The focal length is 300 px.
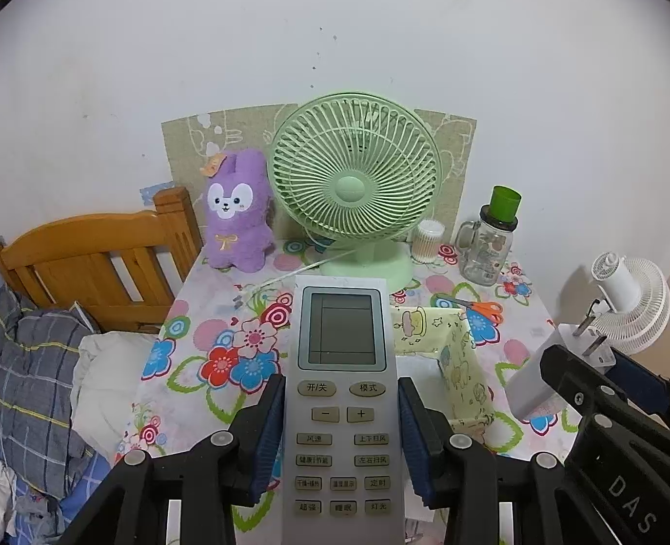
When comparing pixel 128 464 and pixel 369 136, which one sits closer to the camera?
pixel 128 464

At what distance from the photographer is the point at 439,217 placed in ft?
2.003

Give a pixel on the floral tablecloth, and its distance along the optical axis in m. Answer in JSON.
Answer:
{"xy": [218, 353], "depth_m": 0.413}

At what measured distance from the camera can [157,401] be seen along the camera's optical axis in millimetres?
342

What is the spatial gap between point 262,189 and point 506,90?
50.0cm

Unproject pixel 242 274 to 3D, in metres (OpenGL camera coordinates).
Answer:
(-0.175, -0.002, -0.552)

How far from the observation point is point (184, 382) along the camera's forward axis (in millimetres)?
370

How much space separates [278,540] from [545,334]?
0.524 meters

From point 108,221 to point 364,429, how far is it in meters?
0.730

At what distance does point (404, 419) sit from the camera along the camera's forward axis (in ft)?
0.303

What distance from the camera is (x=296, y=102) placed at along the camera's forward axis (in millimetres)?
465

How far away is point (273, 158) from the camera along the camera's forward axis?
14.05 inches

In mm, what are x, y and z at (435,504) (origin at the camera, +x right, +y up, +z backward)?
(26, -57, -56)

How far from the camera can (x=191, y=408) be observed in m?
0.340

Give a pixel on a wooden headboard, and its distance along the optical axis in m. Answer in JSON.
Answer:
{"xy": [90, 252], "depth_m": 0.597}

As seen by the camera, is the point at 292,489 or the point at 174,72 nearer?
the point at 292,489

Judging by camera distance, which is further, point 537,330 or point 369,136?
point 537,330

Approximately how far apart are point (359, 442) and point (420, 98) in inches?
21.26

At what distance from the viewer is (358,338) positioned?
11.9 centimetres
